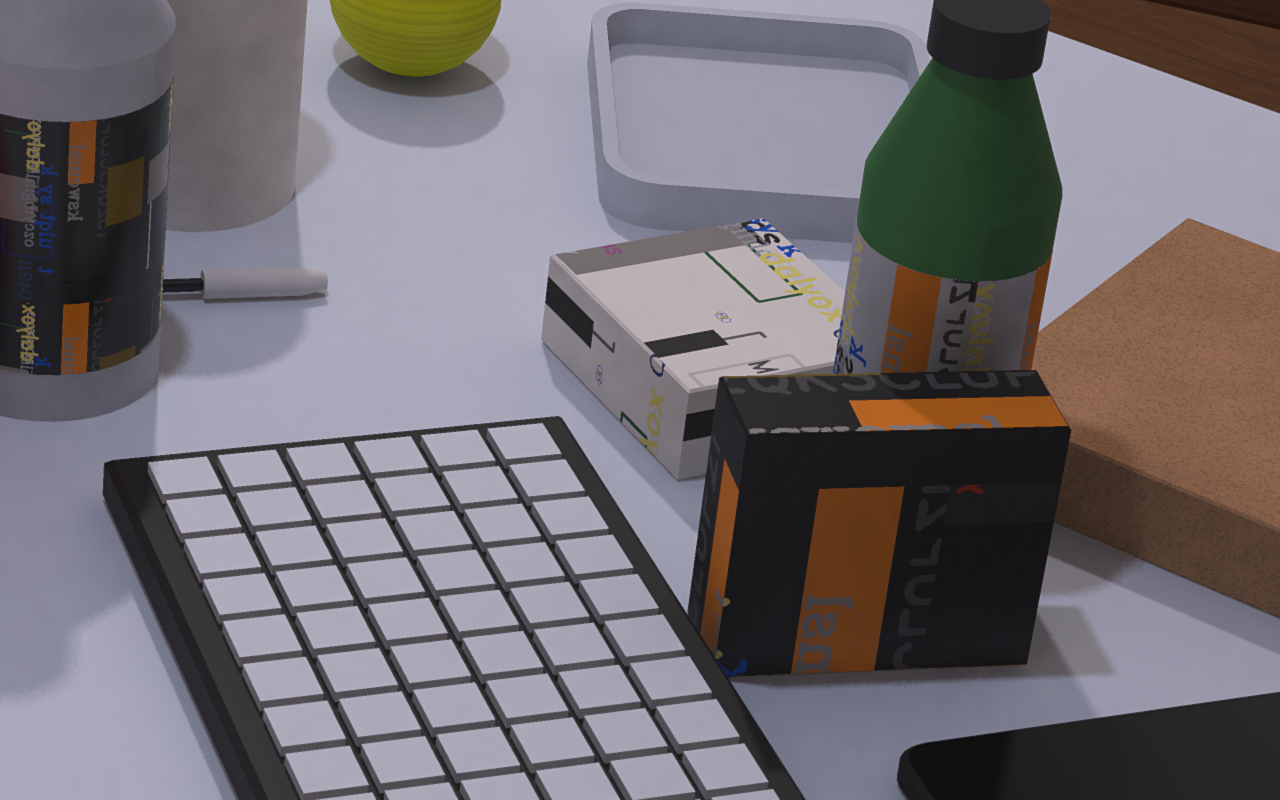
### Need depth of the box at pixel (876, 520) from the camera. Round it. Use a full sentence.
Measured from the camera, the box at pixel (876, 520) is 100 cm away.

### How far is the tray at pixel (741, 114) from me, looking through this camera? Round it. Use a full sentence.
The z-distance from the camera to the tray at pixel (741, 114) is 129 cm.

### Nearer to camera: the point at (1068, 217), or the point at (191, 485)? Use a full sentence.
When the point at (1068, 217) and the point at (191, 485) are compared by distance to the camera, the closer is the point at (191, 485).

